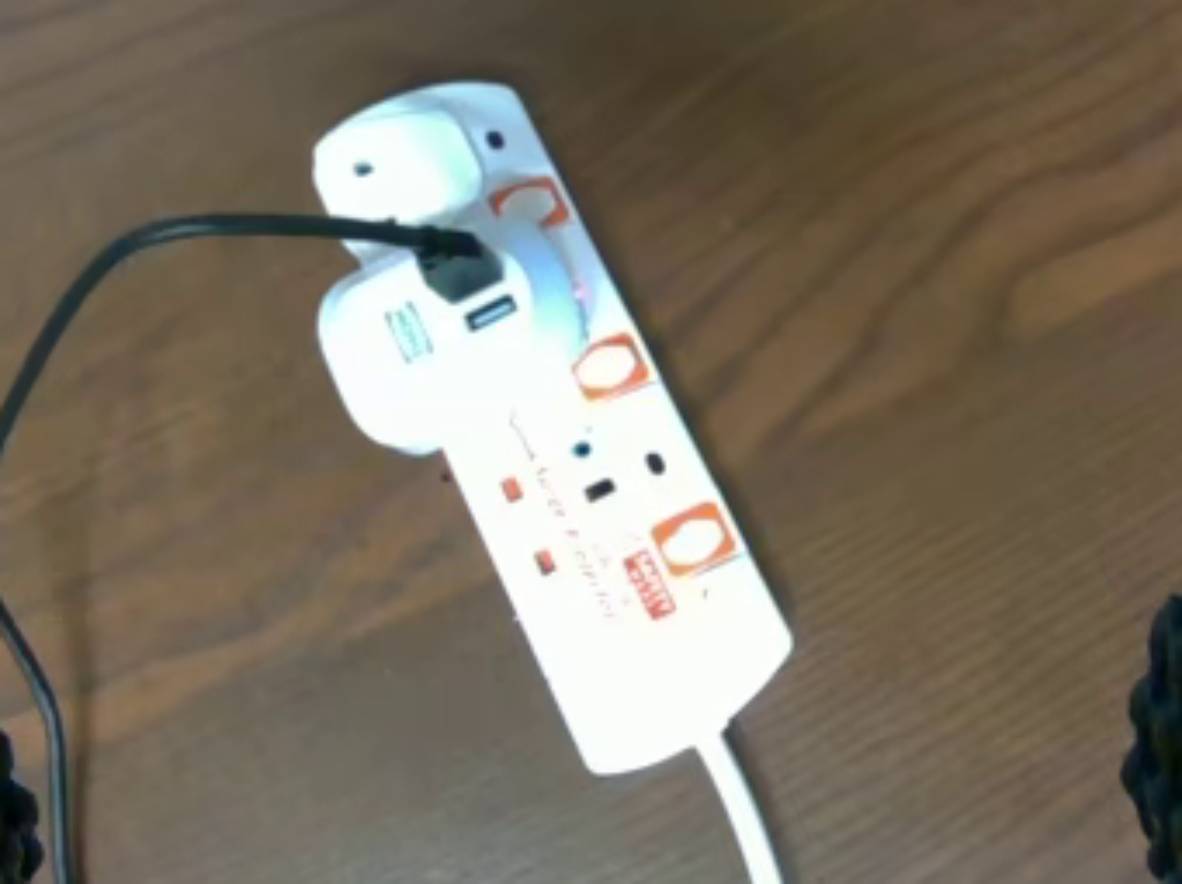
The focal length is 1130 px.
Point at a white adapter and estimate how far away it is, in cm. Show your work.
Position in the image: (493, 369)
Opposite edges: (507, 588), (713, 482)
Size in pixels = sqrt((713 - 507)**2 + (588 - 482)**2) = 232 px
Physical size ~ 6.5 cm
Distance = focal length * physical size / size in pixels = 1130 * 6.5 / 232 = 31.7 cm
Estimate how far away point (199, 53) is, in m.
0.386
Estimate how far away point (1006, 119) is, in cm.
35.4
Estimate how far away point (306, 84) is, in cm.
37.9
